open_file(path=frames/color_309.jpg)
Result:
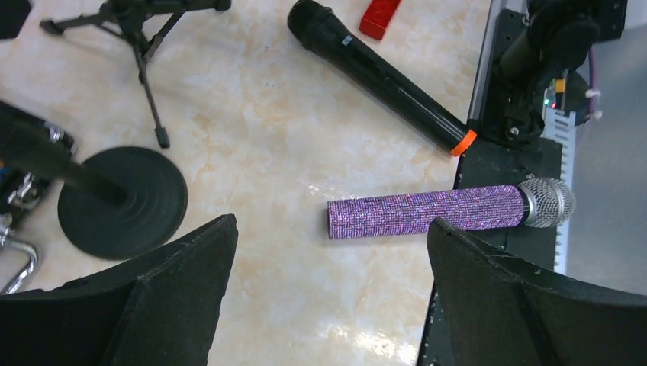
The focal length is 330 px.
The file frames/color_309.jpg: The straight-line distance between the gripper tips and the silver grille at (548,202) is 10.0 inches.
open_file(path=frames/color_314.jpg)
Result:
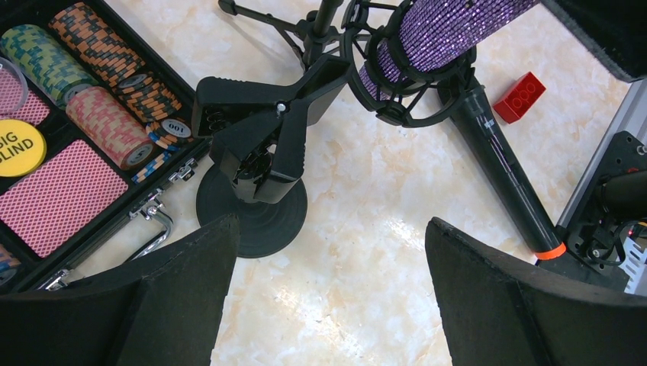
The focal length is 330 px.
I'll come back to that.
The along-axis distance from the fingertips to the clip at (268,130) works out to 0.6 inches.
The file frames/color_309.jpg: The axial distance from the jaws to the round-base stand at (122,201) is 3.7 inches.
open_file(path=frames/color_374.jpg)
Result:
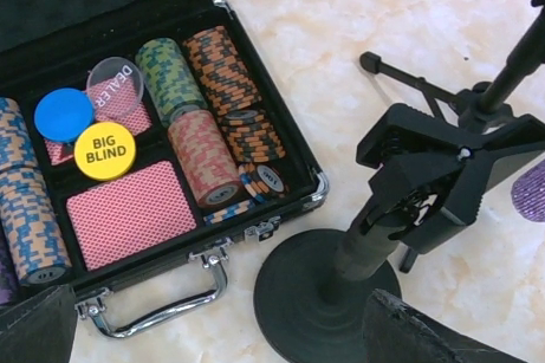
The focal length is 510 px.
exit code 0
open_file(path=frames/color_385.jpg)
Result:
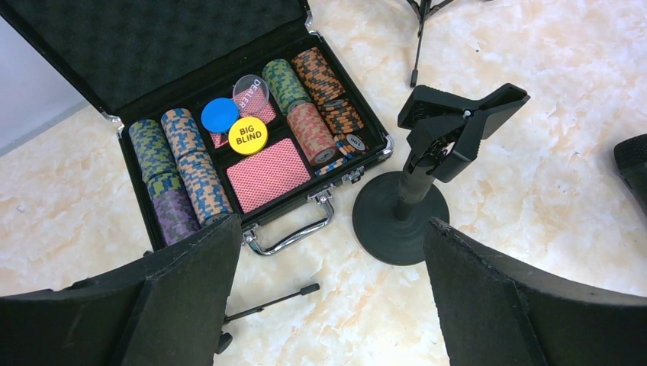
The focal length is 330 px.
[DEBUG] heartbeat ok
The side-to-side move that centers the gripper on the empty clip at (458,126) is 2.7 inches right.
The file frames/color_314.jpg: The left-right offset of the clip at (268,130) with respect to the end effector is 0.9 inches left.
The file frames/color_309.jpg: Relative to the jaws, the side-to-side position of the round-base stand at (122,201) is 7.3 inches left.
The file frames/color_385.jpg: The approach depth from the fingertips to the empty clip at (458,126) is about 2.2 inches.
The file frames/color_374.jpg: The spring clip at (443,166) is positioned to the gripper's right.
